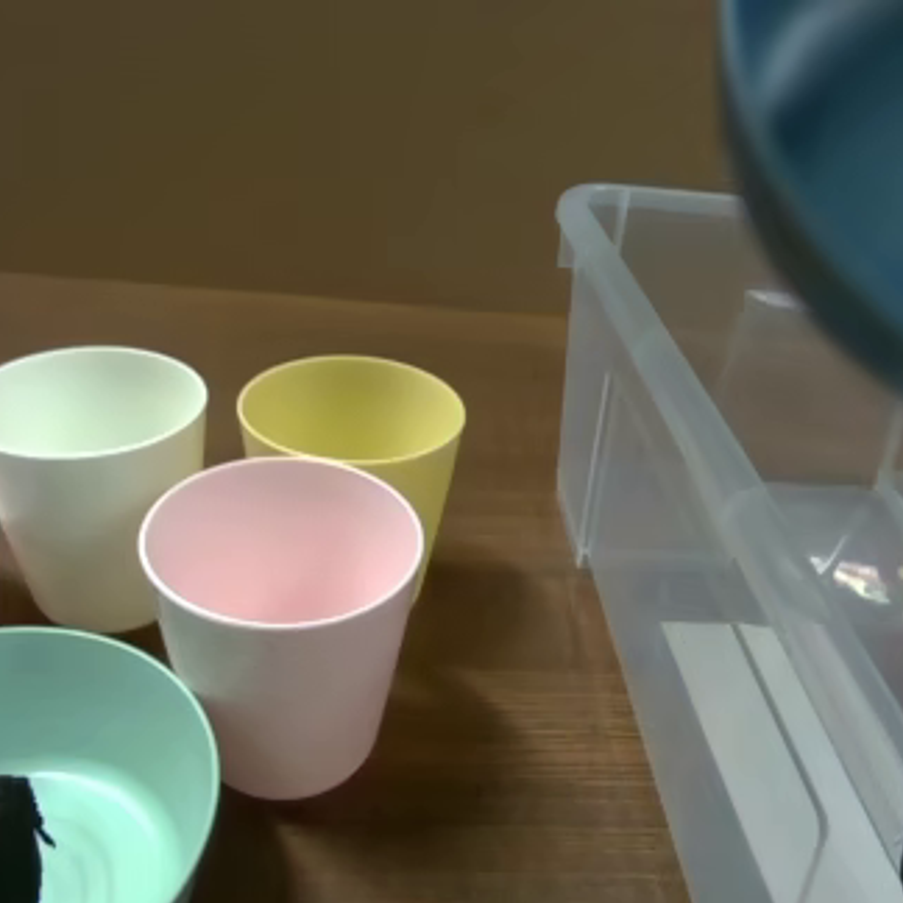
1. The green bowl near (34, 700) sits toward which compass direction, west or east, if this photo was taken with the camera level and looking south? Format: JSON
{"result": "east"}
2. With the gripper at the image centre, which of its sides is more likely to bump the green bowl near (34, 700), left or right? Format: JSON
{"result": "left"}
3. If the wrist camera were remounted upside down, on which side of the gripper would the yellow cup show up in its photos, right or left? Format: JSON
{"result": "right"}
